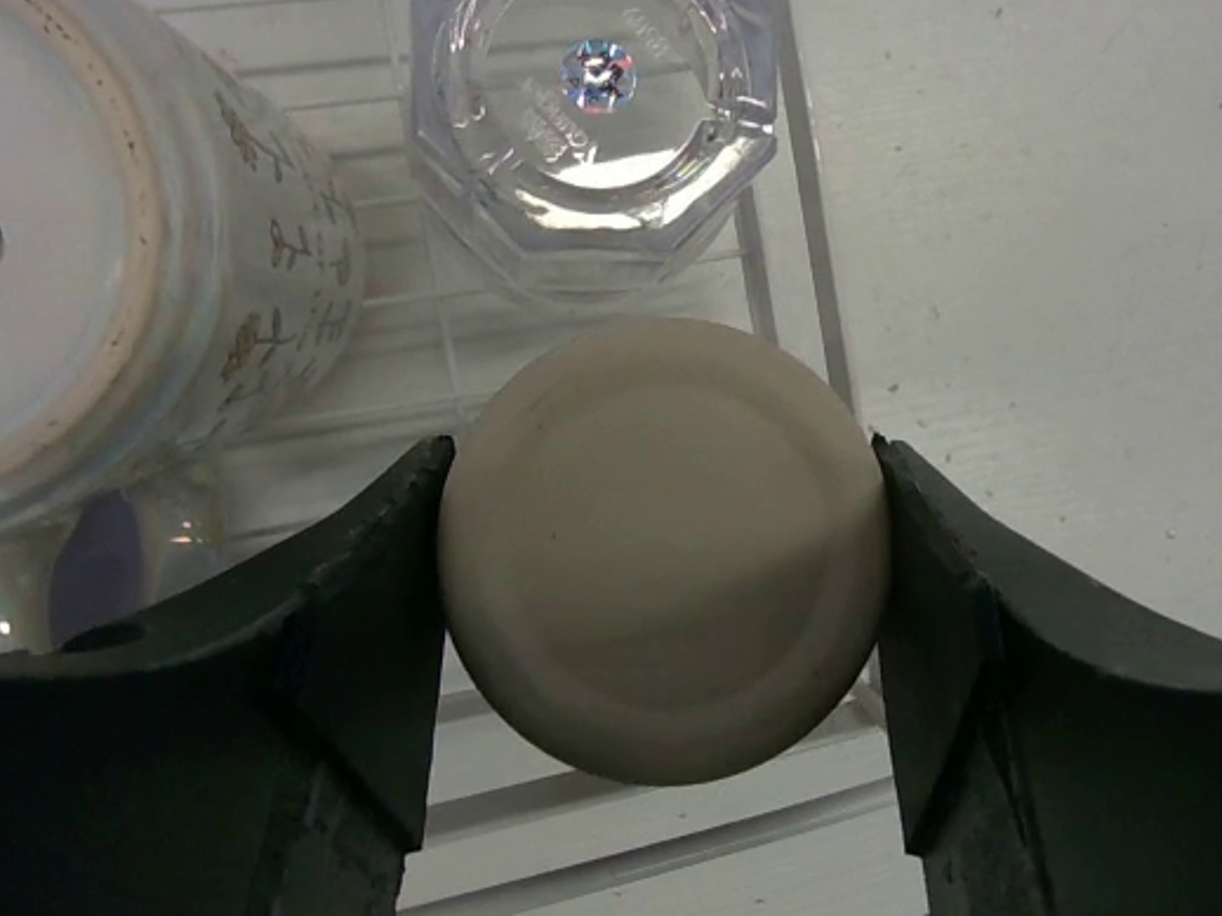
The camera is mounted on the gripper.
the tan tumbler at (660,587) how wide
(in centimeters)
5.9 cm or so.
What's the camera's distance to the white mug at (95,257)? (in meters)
It's about 0.118 m away.
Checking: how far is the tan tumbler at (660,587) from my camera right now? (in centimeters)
11.6 cm.
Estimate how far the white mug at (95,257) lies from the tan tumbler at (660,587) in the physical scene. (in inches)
That's roughly 3.3 in.
